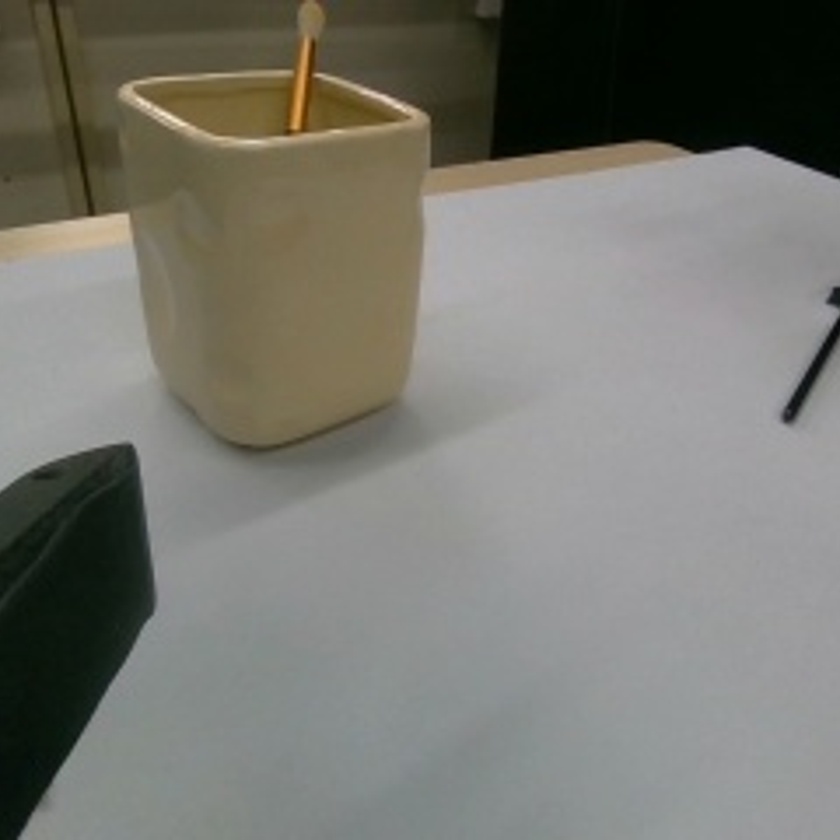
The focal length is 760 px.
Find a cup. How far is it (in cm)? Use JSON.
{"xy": [278, 218], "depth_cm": 22.0}
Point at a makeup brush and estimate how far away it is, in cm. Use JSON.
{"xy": [313, 36], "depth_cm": 27.8}
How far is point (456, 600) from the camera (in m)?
0.226
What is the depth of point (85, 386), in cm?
29.9
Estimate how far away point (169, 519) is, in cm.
24.3
